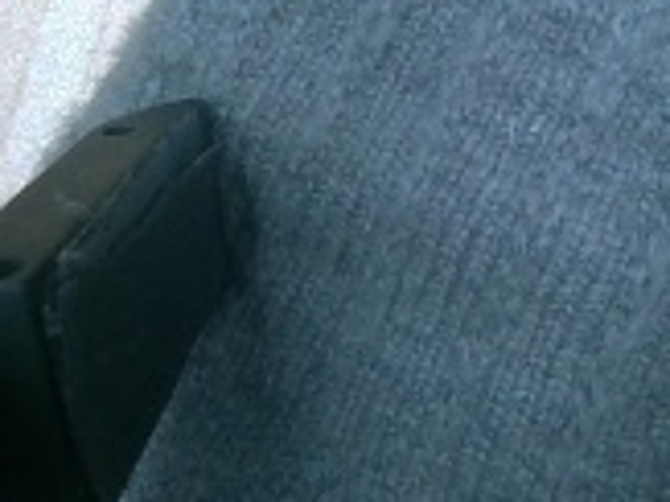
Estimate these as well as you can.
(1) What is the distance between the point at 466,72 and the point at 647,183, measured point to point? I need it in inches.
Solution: I get 0.9 inches.
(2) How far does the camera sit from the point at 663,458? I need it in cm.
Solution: Estimated at 9.3 centimetres.
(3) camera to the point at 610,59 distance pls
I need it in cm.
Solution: Depth: 9.5 centimetres.
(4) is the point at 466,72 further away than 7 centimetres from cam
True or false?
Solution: true
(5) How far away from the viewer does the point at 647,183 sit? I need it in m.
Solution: It's about 0.094 metres away.
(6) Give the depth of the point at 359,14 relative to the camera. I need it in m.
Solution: Around 0.100 metres.
